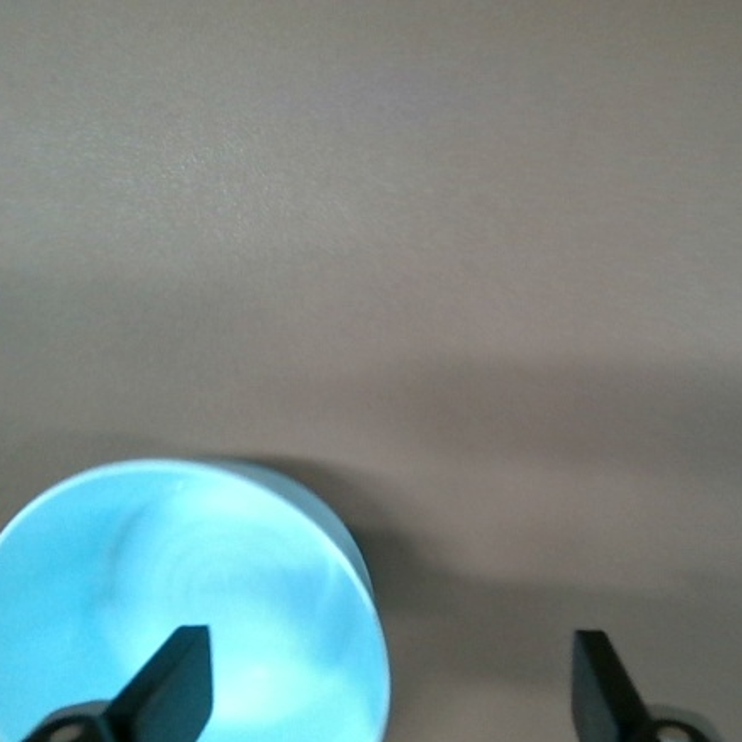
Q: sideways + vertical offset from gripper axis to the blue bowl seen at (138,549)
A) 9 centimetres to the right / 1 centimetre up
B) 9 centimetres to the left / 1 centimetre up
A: B
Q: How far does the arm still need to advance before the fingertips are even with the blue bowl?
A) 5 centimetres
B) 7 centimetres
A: A
